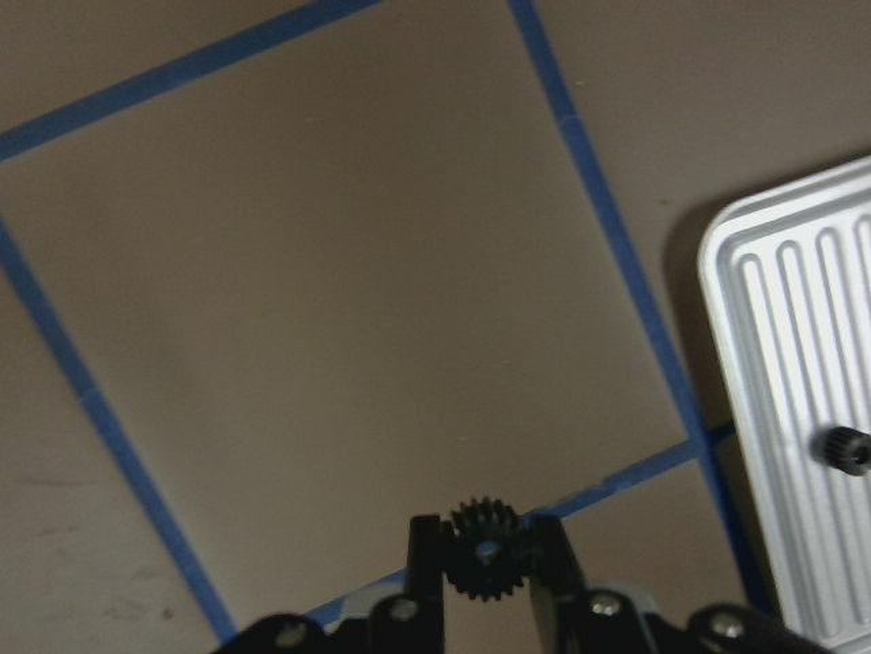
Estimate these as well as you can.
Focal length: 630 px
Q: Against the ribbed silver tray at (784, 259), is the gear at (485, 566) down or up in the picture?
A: Down
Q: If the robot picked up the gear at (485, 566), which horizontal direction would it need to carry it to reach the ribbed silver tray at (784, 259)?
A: Right
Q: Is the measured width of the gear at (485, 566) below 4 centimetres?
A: Yep
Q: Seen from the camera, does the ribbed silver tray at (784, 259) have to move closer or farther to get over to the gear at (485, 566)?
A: Closer
